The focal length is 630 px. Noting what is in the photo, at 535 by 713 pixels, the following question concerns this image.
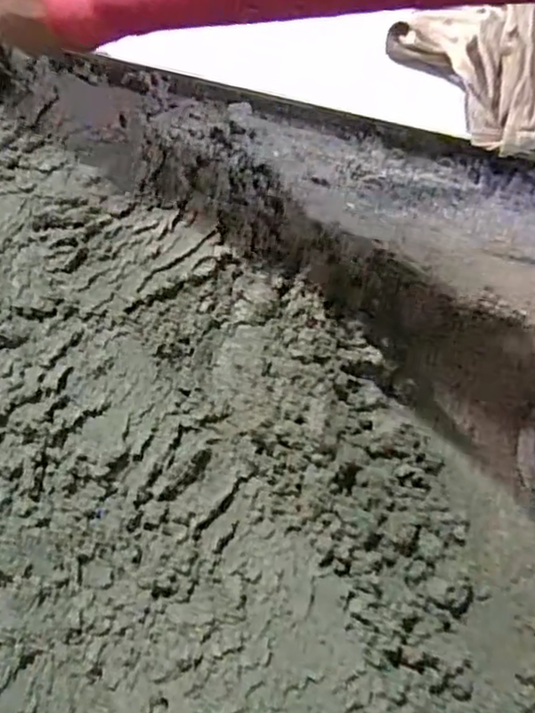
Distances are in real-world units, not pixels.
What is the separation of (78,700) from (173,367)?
219mm

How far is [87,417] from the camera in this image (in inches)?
17.27

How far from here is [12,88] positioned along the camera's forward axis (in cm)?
50.2

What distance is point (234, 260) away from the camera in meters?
0.489

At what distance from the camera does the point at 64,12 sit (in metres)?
0.384

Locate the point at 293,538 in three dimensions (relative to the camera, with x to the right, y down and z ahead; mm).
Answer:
(11, 114, 437)

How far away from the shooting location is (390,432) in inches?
18.54

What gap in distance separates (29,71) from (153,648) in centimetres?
46.4

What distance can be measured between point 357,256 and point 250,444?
0.180 meters

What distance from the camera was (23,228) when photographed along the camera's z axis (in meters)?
0.464

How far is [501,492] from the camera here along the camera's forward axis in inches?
19.94

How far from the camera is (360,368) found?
49.1 cm

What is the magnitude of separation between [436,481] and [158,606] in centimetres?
21.6

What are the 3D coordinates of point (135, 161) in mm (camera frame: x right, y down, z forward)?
(-113, -166, 504)

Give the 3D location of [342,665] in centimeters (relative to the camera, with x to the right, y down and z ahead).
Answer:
(4.0, 18.5, 42.6)

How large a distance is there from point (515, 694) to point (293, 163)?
16.31 inches

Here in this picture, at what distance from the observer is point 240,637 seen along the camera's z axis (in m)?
0.419

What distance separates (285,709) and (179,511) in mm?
130
